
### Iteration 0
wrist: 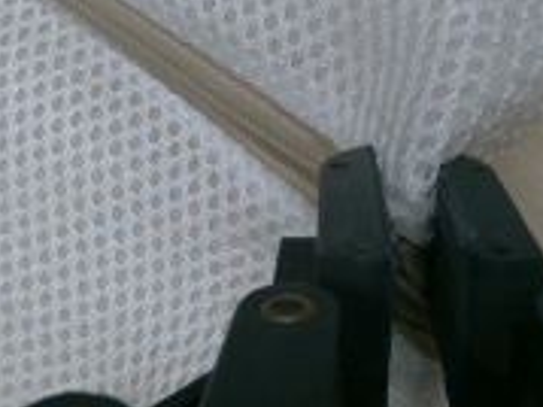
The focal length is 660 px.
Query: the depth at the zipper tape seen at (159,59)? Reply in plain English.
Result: The zipper tape seen at (159,59) is at a depth of 15.3 centimetres.
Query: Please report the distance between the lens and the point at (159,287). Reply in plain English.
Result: The camera sees the point at (159,287) at a depth of 14.3 centimetres.
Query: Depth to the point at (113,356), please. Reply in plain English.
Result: Judging by eye, the point at (113,356) is 14.4 centimetres from the camera.

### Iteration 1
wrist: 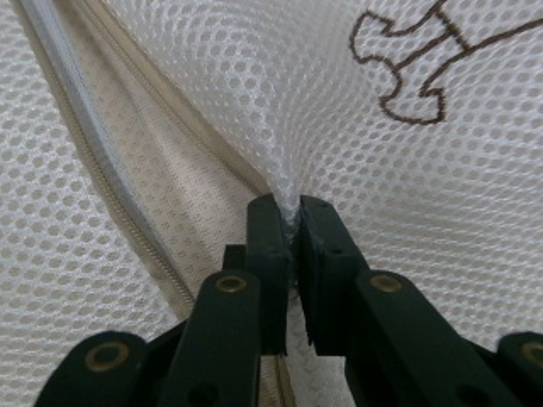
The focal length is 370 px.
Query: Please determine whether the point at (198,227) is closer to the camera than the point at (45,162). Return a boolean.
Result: false
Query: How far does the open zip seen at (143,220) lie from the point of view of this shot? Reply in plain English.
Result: In this image, the depth of the open zip seen at (143,220) is roughly 11.2 centimetres.
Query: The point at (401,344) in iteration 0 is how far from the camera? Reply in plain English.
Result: The point at (401,344) in iteration 0 sits 10.3 centimetres from the camera.

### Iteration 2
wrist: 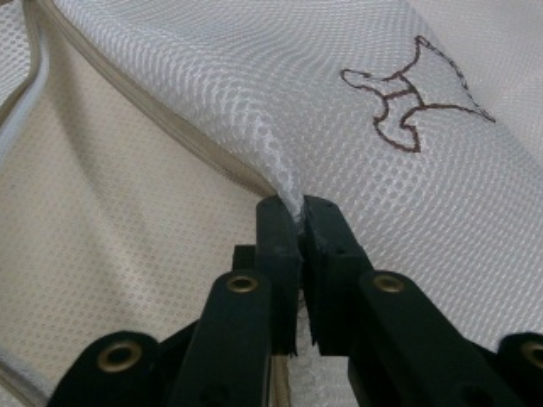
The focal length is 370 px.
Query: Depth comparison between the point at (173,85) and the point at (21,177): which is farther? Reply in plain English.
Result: In terms of distance to the camera, between the point at (173,85) and the point at (21,177) the larger belongs to the point at (21,177).
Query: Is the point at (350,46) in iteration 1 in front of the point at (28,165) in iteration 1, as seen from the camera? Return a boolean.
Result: false
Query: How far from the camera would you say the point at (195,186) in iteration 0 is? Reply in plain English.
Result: The distance from the camera to the point at (195,186) in iteration 0 is 14.2 centimetres.
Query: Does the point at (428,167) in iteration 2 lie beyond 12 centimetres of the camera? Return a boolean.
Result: true
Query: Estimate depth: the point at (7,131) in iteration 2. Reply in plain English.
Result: Measured from the camera, the point at (7,131) in iteration 2 is 17.7 centimetres away.
